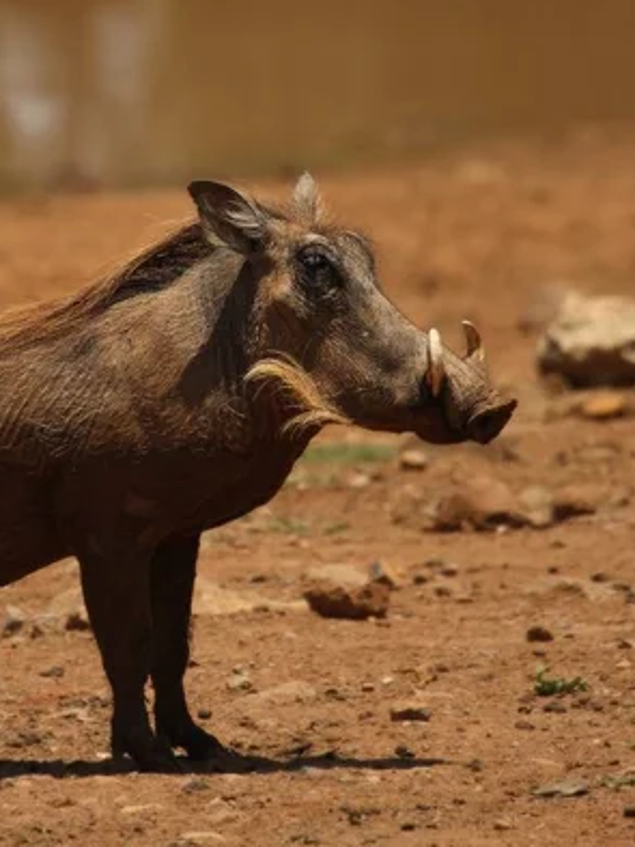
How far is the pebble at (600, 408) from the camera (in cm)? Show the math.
Opposite edges: (578, 411), (627, 400)
Physical size ≈ 27.2 cm
Size in pixels = √((627 − 578)² + (411 − 400)²) = 50 px
Focal length ≈ 5410 px
Depth = focal length × physical size ÷ size in pixels = 5410 × 27.2 ÷ 50 = 2943.0 cm
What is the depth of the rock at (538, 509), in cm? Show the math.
Opposite edges: (537, 486), (537, 527)
Physical size ≈ 18.8 cm
Size in pixels = 527 − 486 = 41 px
Depth = focal length × physical size ÷ size in pixels = 5410 × 18.8 ÷ 41 = 2480.7 cm
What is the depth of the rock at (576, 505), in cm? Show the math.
Opposite edges: (552, 507), (608, 493)
Physical size ≈ 26.2 cm
Size in pixels = √((608 − 552)² + (507 − 493)²) = 58 px
Depth = focal length × physical size ÷ size in pixels = 5410 × 26.2 ÷ 58 = 2443.8 cm
